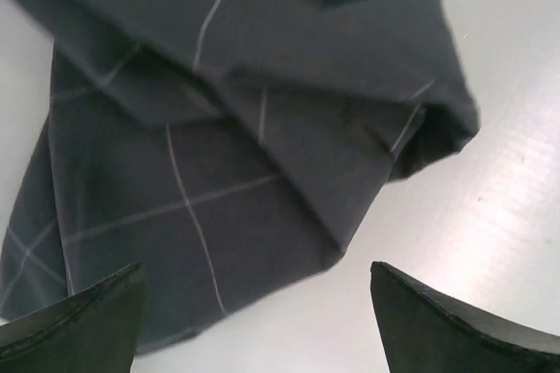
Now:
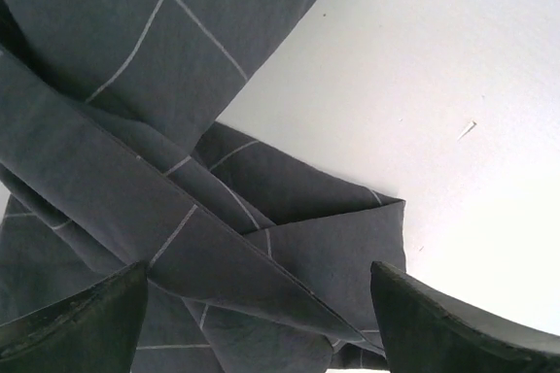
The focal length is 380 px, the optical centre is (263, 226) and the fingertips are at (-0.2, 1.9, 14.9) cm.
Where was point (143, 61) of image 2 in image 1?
out of view
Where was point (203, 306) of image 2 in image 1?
[259, 100]
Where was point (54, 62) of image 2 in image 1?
out of view
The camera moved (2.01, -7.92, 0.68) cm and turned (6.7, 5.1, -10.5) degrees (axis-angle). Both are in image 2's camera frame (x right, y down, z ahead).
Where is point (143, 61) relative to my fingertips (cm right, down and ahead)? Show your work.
In image 1: out of view, so can't triangulate
Depth by eye ~ 15.4 cm
Right of the camera = (x - centre x) * depth / focal length = (143 - 263) * 15.4 / 380 = -4.9 cm
Down from the camera = (y - centre y) * depth / focal length = (61 - 226) * 15.4 / 380 = -6.7 cm
From the fingertips = (right, down, depth) - fingertips = (-4.9, -6.7, 15.4) - (-0.2, 1.9, 14.9) = (-4.7, -8.6, 0.5) cm
Between the fingers? no
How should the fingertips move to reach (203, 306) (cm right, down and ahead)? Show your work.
In image 1: (259, 100)
Lens distortion: small
Corrected for the turn = (259, 100) rotated by (-6.7, -5.1, 10.5) degrees = (244, 146)
Shift in y = 146 - 306 = -160 px
Pixels from centre = 146 - 226 = -80 px
Depth = (focal length * move down - pixels from centre * move ahead) / shift = (380 * (-7.92) - (-80) * 0.68) / (-160) = (-3009.6 - (-54.4)) / (-160) = -2955.2 / (-160) = 18.5 cm
Right of the camera = (x - centre x) * depth / focal length = (203 - 263) * 18.5 / 380 = -2.9 cm
Down from the camera = (y - centre y) * depth / focal length = (306 - 226) * 18.5 / 380 = 3.9 cm
From the fingertips = (right, down, depth) - fingertips = (-2.9, 3.9, 18.5) - (-0.2, 1.9, 14.9) = (-2.7, 2.0, 3.6) cm
Between the fingers? no
